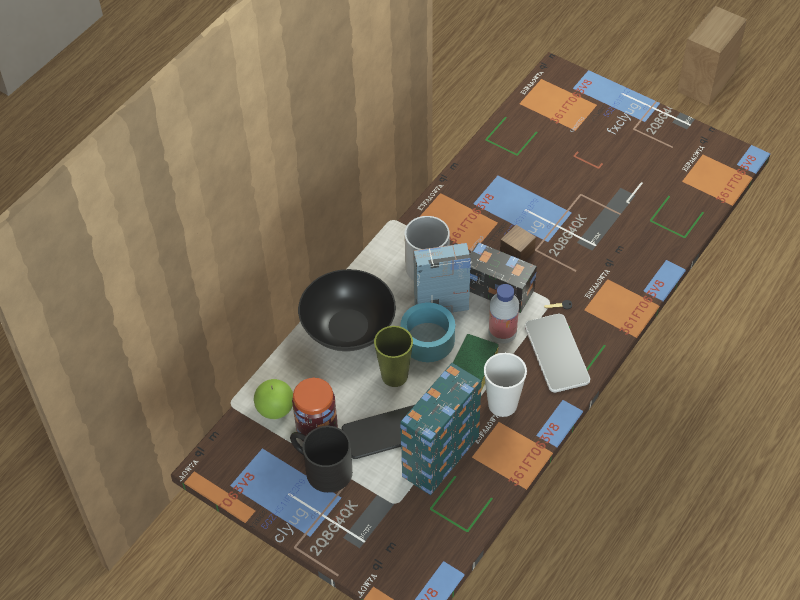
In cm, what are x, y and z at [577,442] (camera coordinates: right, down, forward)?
(41.0, 32.9, 331.7)

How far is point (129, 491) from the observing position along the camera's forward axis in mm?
3049

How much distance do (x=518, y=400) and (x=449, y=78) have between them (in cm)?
171.7

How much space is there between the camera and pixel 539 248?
2.74m

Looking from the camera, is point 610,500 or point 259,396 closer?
point 259,396

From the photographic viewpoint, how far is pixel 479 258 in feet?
8.63

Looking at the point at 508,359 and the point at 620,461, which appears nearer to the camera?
the point at 508,359

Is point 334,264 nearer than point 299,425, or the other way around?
point 299,425

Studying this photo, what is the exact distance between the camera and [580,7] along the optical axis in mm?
4179

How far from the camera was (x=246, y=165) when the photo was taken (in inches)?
111.02

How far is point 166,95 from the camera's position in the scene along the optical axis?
2471mm

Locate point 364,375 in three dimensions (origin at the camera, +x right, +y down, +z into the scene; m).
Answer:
(-0.064, 0.135, 2.574)

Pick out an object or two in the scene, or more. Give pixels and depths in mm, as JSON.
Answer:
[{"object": "phone", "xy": [375, 433], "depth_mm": 2493}]

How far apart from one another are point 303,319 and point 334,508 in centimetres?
36.7

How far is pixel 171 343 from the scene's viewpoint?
2901mm

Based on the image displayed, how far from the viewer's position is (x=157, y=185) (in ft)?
8.47

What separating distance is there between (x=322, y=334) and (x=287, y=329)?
737 millimetres

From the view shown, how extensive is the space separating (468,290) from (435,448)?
388 mm
